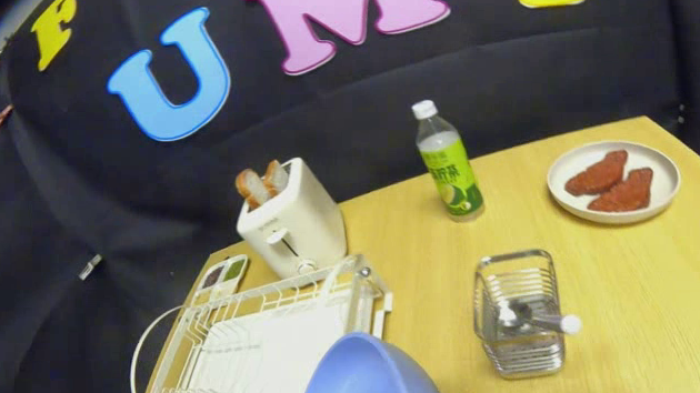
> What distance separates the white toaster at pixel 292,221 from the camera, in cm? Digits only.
53.8
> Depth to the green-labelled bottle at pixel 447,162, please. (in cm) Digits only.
48.0
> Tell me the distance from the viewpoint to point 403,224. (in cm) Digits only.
61.6
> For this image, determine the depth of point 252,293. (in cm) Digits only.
57.2
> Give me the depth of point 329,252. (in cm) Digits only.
57.4
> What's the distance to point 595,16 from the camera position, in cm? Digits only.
56.1
